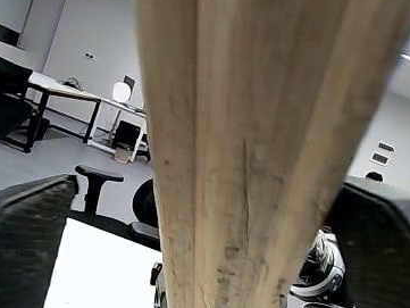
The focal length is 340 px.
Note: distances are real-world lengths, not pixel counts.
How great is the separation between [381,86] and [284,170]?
0.070 feet

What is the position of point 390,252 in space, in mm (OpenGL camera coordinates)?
(34, -18, -66)

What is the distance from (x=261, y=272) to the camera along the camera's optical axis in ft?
0.28

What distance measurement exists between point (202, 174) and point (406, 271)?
0.04 m

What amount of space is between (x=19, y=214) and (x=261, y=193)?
5.0cm

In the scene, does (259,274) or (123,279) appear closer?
(259,274)

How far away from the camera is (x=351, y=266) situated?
7.8 cm

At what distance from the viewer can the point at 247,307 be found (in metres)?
0.10

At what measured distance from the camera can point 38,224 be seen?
0.08m

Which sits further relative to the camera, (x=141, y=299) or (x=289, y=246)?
(x=141, y=299)

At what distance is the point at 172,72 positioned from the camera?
0.06 m

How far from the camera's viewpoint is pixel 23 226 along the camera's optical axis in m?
0.07

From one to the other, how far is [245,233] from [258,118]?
3.1 centimetres

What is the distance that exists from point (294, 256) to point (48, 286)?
61 mm

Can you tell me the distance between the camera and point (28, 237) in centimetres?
7.2

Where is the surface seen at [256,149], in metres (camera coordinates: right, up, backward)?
(0.009, 0.001, -0.062)

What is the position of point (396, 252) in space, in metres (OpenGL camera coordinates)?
(0.035, -0.018, -0.064)

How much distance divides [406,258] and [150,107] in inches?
2.05

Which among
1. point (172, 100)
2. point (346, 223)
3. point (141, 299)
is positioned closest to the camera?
point (172, 100)

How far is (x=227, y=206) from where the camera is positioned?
0.07 meters

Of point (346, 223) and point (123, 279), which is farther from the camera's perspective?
point (123, 279)

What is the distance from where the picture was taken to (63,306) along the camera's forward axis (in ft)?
1.41

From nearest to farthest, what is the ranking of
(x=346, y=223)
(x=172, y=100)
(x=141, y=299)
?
(x=172, y=100) < (x=346, y=223) < (x=141, y=299)
